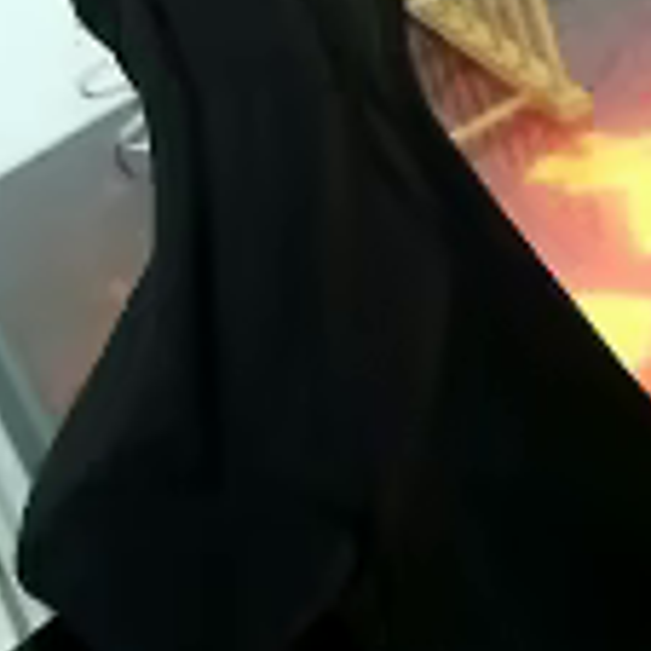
Estimate depth: the point at [25, 164]. (in inches) 45 inches
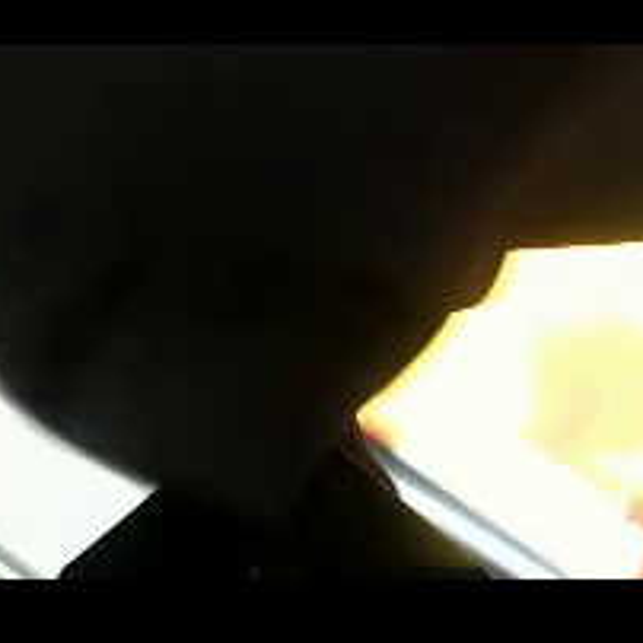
Estimate depth: the point at [42, 555]. (in inches) 13 inches
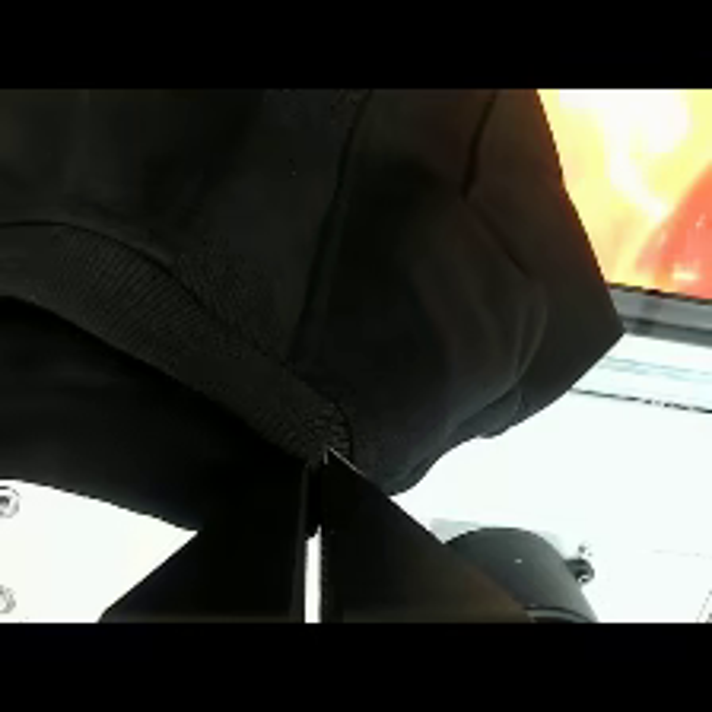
Estimate depth: the point at [630, 227]. (in inches) 15 inches
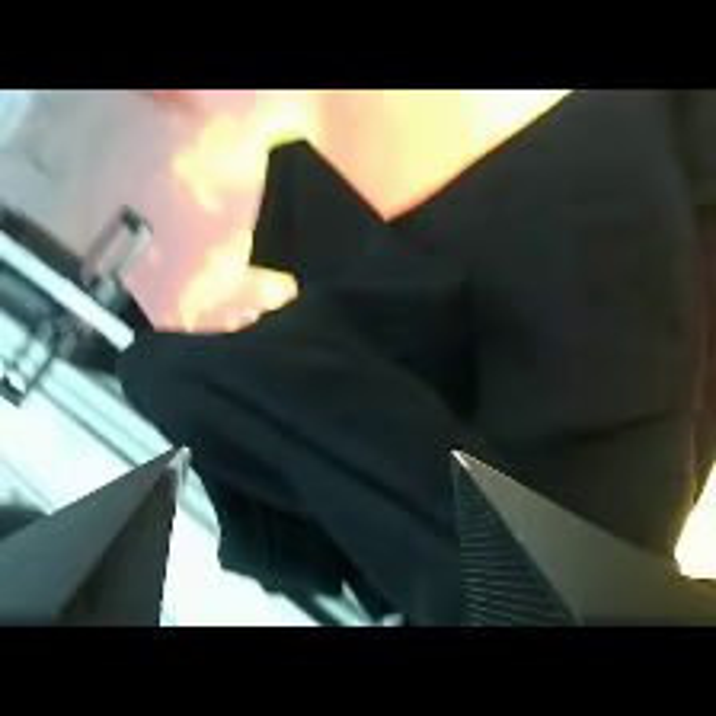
Estimate depth: the point at [365, 183]. (in inches) 24 inches
